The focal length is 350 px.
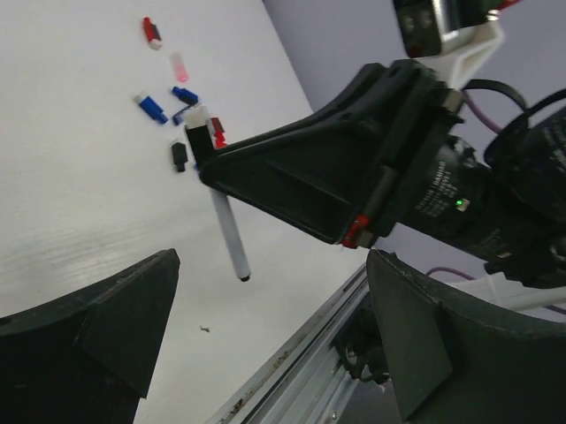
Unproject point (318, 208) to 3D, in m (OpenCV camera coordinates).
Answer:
(0.018, -0.005, 0.190)

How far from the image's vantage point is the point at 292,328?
1.493 feet

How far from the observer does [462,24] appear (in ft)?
0.585

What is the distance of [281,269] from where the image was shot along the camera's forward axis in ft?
1.587

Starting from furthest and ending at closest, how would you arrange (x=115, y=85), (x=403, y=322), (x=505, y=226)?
(x=115, y=85) > (x=505, y=226) > (x=403, y=322)

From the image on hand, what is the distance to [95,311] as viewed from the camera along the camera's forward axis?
8.4 centimetres

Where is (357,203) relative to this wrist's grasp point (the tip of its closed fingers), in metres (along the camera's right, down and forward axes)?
(0.043, -0.023, 0.030)

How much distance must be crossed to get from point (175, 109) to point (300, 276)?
28.7 centimetres

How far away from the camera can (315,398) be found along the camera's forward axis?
1.441ft

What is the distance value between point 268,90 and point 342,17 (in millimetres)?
304

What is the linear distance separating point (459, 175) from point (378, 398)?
0.490 m

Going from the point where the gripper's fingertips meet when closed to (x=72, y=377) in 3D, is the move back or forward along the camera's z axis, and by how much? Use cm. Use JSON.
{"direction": "back", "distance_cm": 7.3}

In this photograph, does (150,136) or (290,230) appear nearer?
(150,136)

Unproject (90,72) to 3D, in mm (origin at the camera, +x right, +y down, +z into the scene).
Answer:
(-196, -145, 345)

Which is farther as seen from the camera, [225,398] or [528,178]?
[225,398]

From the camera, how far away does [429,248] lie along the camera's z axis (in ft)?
2.665

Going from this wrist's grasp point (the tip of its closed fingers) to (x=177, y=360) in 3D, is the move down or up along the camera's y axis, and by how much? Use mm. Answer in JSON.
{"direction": "down", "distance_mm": 113}

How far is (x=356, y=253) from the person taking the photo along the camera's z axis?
0.713m

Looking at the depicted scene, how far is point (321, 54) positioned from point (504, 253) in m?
0.737

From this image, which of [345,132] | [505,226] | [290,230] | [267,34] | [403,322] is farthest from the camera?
[267,34]

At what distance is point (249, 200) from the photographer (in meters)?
0.186

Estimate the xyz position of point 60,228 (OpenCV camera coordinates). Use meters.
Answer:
(-0.177, 0.009, 0.270)

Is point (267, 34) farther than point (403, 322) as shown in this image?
Yes

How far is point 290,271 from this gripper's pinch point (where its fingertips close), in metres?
0.355

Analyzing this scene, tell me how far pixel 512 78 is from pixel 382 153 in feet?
2.110

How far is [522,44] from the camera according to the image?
0.623 metres

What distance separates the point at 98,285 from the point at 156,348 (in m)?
0.037
